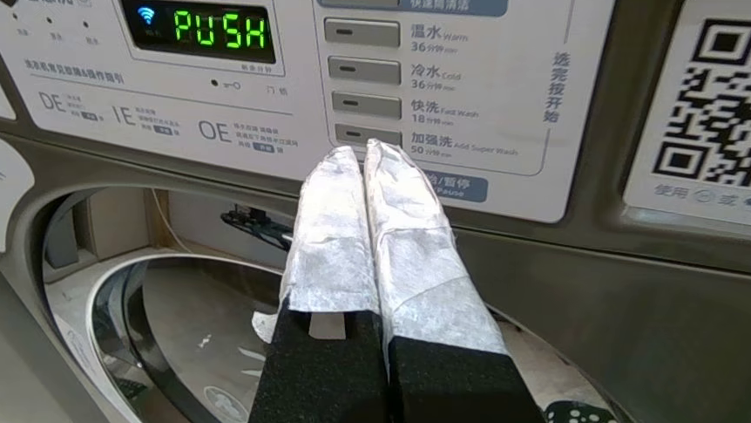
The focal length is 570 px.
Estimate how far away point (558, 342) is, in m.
0.294
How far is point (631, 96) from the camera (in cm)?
19.7
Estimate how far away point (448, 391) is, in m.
0.075
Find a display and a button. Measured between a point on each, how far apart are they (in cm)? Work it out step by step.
Display: at (221, 30), depth ≈ 24.4 cm
Button: at (345, 30), depth ≈ 21.8 cm
Difference across the image ≈ 5.2 cm
Depth difference = 24.4 - 21.8 = 2.6 cm
Straight-line distance = √(difference across the image² + depth difference²) = √(5.2² + 2.6²) = 5.8 cm
